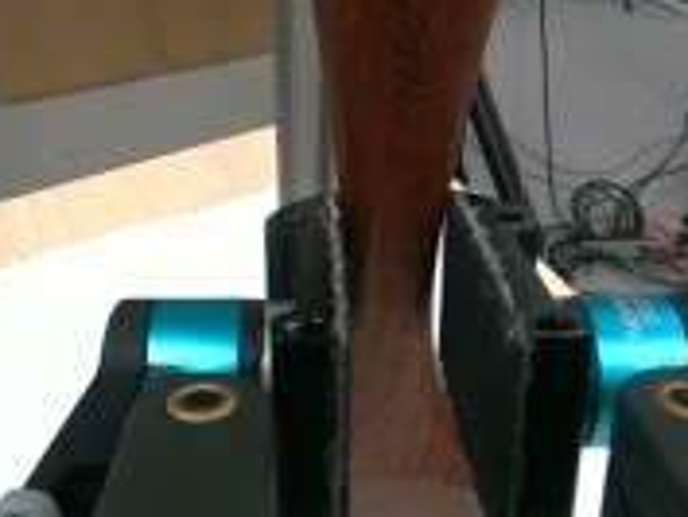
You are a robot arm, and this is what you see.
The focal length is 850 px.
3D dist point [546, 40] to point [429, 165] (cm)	223
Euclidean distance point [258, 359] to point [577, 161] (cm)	185
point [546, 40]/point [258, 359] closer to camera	point [258, 359]
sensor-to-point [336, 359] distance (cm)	7
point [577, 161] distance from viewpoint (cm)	184
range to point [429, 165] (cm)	9
